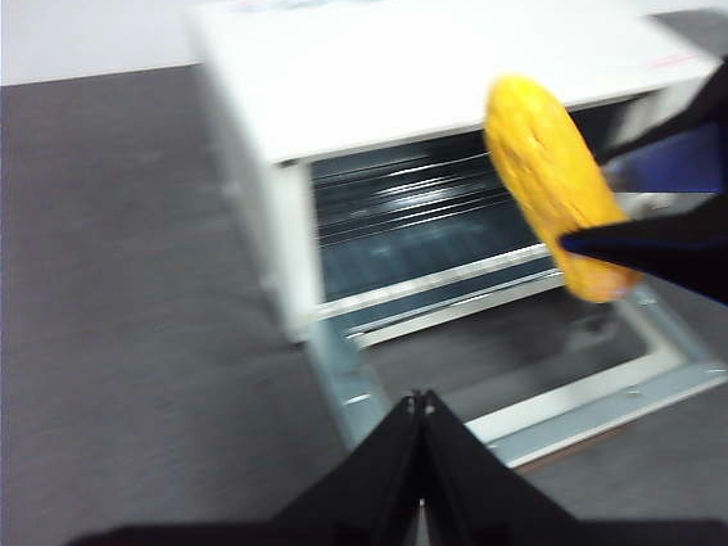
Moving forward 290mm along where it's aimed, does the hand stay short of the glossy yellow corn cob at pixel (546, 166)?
No.
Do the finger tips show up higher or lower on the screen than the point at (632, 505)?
Higher.
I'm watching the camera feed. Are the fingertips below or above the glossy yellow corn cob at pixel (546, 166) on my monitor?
Below.
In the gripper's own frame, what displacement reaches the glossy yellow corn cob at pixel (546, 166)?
Right 6.0cm, then up 2.9cm, then forward 18.2cm.
